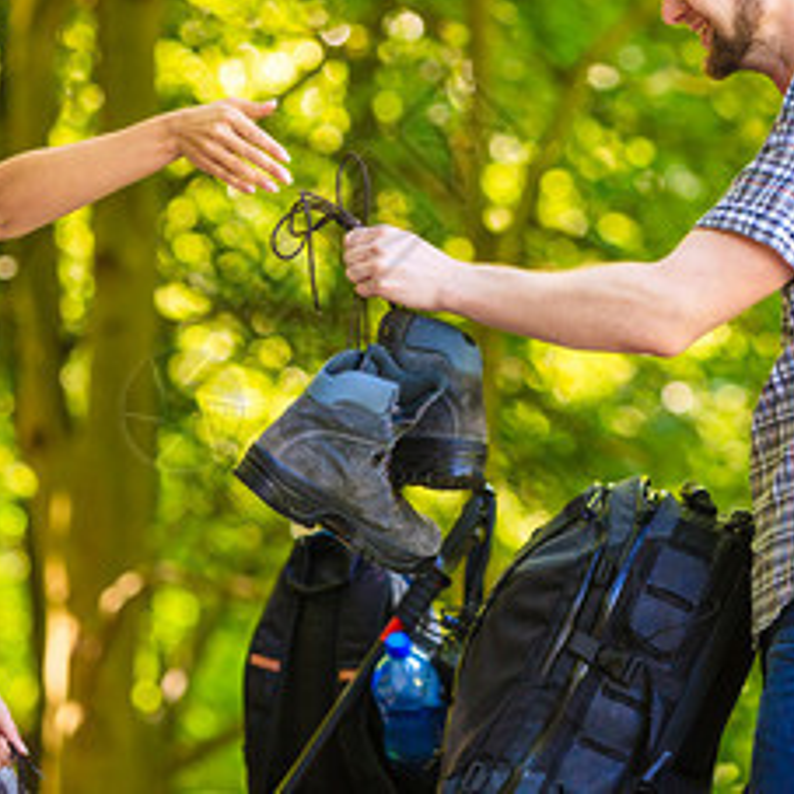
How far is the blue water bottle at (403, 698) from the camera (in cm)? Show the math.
Edges: (396, 629), (423, 769)
True size ~ 21.3 cm
Size in the image = sqrt((423 - 396)**2 + (769 - 629)**2) = 143 px
Focal length ~ 3990 px
Distance = focal length * true size / size in the image = 3990 * 21.3 / 143 = 594.3 cm
